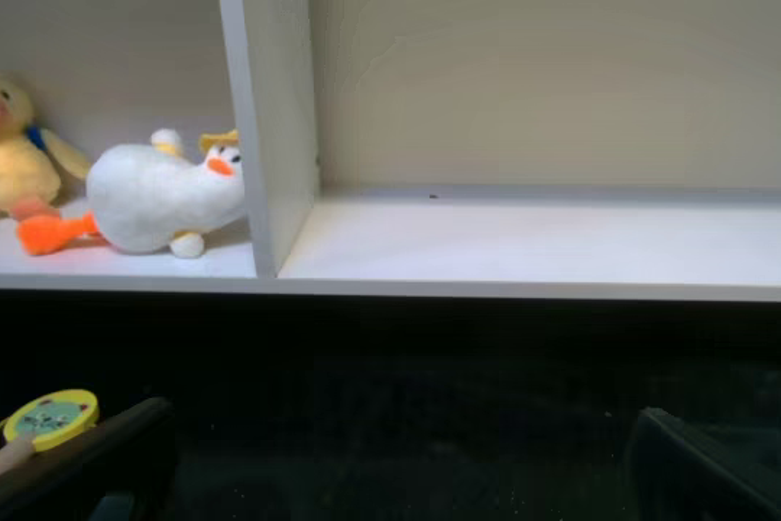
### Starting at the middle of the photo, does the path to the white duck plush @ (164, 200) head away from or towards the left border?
towards

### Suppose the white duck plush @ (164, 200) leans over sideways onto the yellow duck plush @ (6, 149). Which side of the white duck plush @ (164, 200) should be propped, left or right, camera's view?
left

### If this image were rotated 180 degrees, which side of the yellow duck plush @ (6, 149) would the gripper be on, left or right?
left

